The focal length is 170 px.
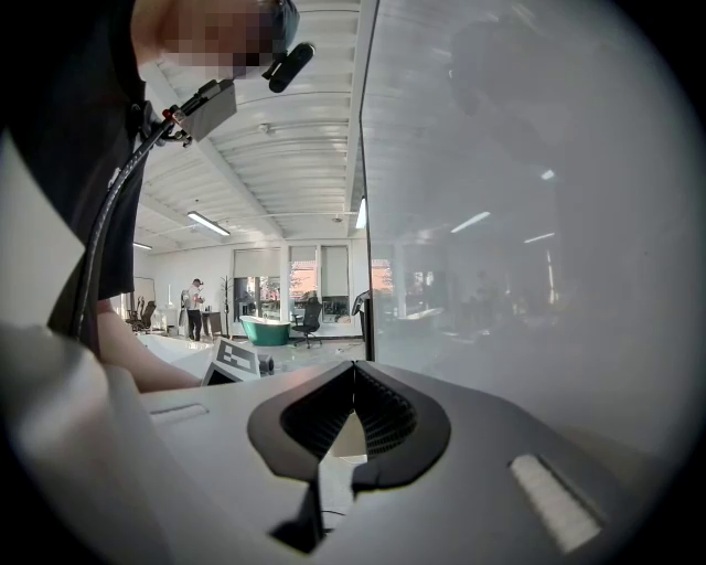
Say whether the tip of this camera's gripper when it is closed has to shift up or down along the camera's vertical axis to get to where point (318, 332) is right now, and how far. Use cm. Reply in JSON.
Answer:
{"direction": "down", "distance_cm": 112.7}

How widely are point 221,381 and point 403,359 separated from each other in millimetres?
233

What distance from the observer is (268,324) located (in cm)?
314.7

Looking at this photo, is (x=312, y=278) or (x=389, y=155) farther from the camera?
(x=312, y=278)

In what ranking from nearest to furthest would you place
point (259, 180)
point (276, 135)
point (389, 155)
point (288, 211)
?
point (389, 155) < point (276, 135) < point (259, 180) < point (288, 211)

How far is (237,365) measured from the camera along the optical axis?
160mm

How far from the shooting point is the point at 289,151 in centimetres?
159.8

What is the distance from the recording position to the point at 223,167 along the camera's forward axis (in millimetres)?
1541

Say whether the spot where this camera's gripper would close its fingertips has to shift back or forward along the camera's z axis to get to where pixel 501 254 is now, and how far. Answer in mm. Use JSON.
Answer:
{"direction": "back", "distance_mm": 25}

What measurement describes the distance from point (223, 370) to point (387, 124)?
1.344 feet

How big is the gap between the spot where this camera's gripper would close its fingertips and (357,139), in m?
1.87

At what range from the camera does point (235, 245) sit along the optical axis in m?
3.17

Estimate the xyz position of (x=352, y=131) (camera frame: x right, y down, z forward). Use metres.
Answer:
(-0.022, -1.362, 1.263)

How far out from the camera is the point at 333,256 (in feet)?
11.54

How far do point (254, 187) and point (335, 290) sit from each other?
7.993 feet

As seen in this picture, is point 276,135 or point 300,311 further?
point 300,311

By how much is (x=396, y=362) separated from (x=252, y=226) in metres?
3.80

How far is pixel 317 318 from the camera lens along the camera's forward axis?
11.292 feet

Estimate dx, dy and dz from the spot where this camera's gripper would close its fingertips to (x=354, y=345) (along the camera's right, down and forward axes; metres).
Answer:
(0.004, 1.272, 3.034)

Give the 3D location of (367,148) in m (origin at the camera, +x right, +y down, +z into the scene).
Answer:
(0.032, -0.315, 0.345)

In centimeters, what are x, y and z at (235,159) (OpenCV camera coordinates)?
(-147.1, -146.8, 154.4)

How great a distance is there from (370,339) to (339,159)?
2.15 meters

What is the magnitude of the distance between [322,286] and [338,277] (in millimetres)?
376

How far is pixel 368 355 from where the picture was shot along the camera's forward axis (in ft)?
1.20

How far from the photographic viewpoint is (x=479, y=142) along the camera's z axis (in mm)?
79

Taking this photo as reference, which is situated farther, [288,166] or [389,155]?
[288,166]

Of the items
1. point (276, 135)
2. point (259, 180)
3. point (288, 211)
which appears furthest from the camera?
point (288, 211)
